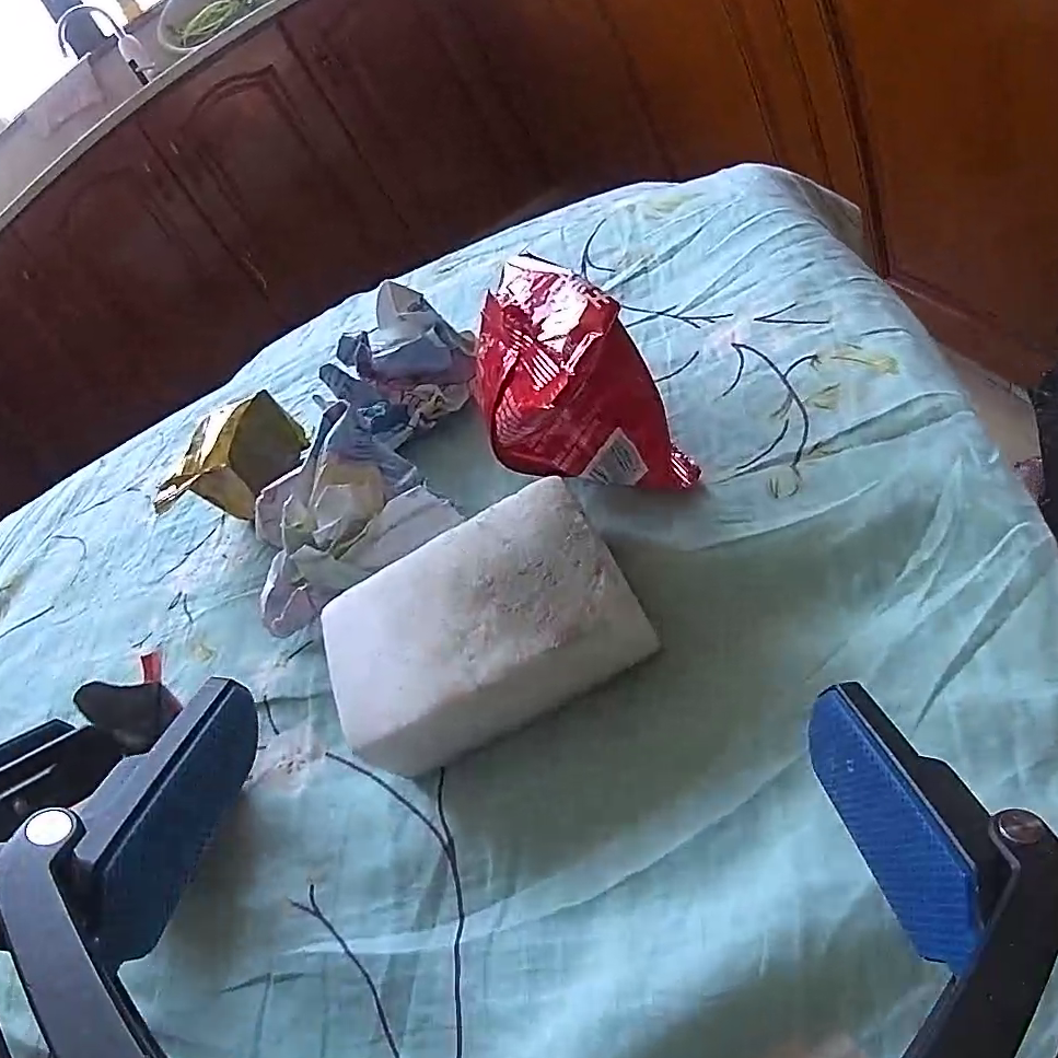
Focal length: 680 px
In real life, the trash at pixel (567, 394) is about 7.4cm long.
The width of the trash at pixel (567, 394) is 4.8cm.
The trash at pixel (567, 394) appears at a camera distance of 16.6cm.
